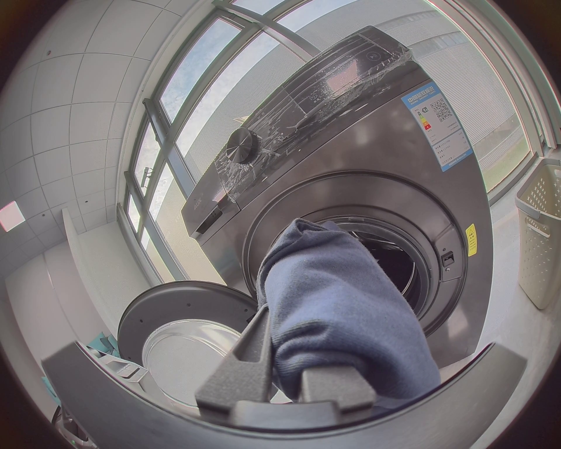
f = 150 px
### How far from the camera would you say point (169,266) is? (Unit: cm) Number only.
210.3

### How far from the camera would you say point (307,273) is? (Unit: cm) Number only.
7.0

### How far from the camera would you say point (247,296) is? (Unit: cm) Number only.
33.7

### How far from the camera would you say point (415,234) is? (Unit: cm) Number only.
17.9

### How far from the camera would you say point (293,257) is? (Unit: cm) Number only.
8.4

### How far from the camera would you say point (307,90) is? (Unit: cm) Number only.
16.4

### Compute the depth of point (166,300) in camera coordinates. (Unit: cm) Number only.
25.6

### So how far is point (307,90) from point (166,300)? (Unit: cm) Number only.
45.8

